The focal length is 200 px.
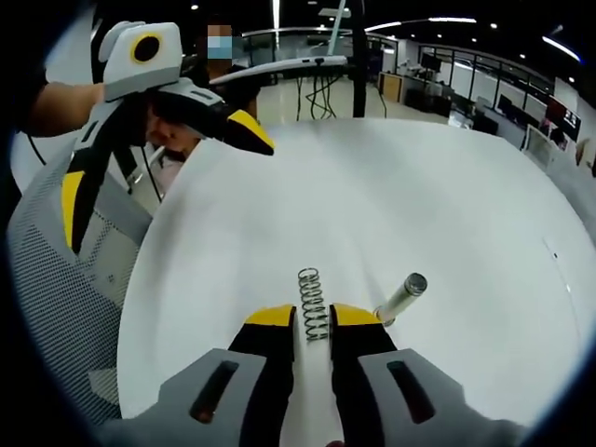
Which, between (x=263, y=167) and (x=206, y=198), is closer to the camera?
(x=206, y=198)

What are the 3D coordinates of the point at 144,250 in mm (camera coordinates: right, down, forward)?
(-183, 36, 166)

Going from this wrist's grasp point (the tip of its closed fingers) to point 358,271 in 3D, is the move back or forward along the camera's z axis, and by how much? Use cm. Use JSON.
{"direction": "forward", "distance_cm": 2.2}

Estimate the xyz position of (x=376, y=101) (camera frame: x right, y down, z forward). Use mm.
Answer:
(1623, -2717, 3744)

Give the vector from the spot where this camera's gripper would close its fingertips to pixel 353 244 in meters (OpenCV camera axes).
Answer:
(0.037, -0.040, 0.042)

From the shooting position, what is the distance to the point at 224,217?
0.653ft

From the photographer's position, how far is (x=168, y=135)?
16.6cm

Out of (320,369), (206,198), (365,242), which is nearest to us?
(320,369)

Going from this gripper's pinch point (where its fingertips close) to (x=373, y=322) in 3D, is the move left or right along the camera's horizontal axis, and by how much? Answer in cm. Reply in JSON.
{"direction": "right", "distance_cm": 2.8}

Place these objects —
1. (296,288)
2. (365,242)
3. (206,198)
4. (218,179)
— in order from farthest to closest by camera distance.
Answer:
(218,179)
(206,198)
(365,242)
(296,288)

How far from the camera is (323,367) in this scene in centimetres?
9.8

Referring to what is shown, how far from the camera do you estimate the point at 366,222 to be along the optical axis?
0.185m

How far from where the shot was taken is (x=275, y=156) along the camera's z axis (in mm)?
291

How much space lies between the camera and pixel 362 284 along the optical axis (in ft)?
0.457

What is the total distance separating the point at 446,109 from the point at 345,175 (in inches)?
205.32

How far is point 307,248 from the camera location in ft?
0.548

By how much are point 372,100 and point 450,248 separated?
15.734ft

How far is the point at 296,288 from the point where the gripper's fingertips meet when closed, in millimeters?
21

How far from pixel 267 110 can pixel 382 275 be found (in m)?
3.426

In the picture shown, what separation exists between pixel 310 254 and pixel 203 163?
260mm

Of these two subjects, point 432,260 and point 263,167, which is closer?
point 432,260

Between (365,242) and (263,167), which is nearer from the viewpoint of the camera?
(365,242)

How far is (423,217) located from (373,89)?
5.973m

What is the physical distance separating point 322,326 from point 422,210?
163 millimetres

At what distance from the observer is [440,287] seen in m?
0.129

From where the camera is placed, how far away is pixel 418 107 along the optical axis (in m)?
3.546

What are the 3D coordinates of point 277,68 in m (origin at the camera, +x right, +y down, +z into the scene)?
(-0.050, -0.270, 0.276)
